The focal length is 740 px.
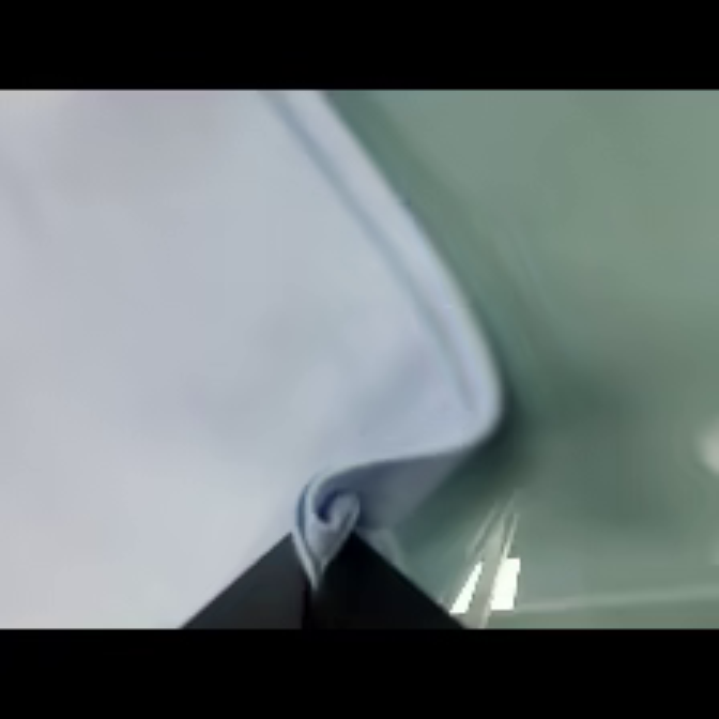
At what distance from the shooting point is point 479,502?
7.03 inches

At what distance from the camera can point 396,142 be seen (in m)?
0.151

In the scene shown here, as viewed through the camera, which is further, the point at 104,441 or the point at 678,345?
the point at 104,441

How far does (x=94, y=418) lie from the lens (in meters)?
0.245

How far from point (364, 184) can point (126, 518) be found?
15.1 centimetres

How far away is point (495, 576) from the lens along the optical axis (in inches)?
7.35

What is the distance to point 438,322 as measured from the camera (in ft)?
0.538

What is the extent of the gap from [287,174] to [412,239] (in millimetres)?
34

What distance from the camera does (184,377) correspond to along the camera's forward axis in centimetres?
21.4

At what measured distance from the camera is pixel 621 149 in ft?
0.426

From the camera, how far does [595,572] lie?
0.172m

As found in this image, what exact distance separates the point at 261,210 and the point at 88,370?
9.3cm

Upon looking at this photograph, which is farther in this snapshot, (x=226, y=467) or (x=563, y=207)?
(x=226, y=467)

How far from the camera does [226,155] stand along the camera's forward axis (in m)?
0.174

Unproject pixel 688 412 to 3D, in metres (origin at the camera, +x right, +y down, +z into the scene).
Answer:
(0.074, 0.003, 0.145)

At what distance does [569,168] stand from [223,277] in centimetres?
9.0

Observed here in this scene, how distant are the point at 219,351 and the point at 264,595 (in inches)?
3.12

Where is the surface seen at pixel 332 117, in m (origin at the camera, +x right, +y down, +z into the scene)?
(0.004, -0.059, 0.154)

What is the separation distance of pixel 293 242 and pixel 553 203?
2.43 inches

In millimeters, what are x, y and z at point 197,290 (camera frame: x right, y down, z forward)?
(-31, -29, 198)

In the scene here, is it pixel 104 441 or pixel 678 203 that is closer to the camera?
pixel 678 203
